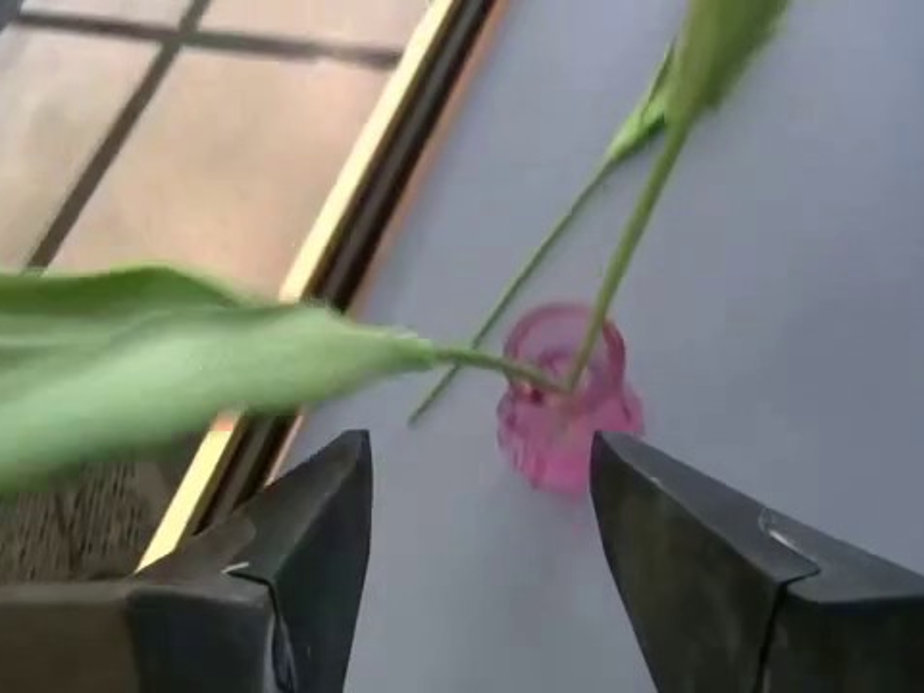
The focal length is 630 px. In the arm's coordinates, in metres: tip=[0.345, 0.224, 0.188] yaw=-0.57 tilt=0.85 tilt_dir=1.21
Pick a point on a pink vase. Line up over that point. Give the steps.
Pink vase: at (547, 422)
Spot straight below the gripper: (548, 587)
Gap right in the image ≈ 0.008 m
Gap up in the image ≈ 0.051 m
Image right, in the arm's axes = (cos(yaw), sin(yaw)) = (cos(-0.57), sin(-0.57)) = (0.842, -0.540)
Image up, in the arm's axes = (-sin(yaw), cos(yaw)) = (0.540, 0.842)
Move = gap right * image right + gap up * image up = 0.008 * (0.842, -0.540) + 0.051 * (0.540, 0.842) = (0.034, 0.039) m
Goal = tip + move = (0.345, 0.224) + (0.034, 0.039) = (0.379, 0.263) m
Distance to move = sqrt(0.034^2 + 0.039^2) = 0.052 m
Already lined up (within 0.02 m)? 0.052 >= 0.02, so no
